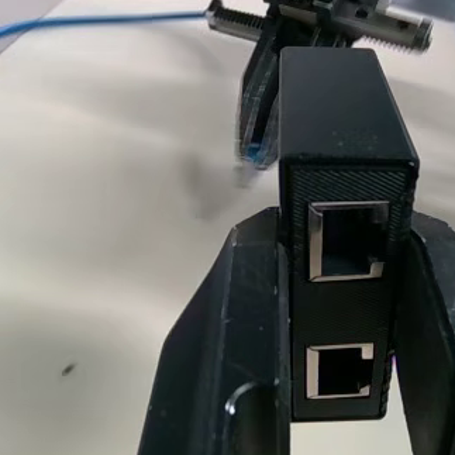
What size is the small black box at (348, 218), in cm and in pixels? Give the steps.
Real span ~ 6.7 cm
Opposite edges: (348, 50), (348, 419)
Span in the image = 419 - 50 = 369 px
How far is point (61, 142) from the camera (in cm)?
30.7
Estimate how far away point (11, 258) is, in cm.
23.6
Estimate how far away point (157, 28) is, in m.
0.45
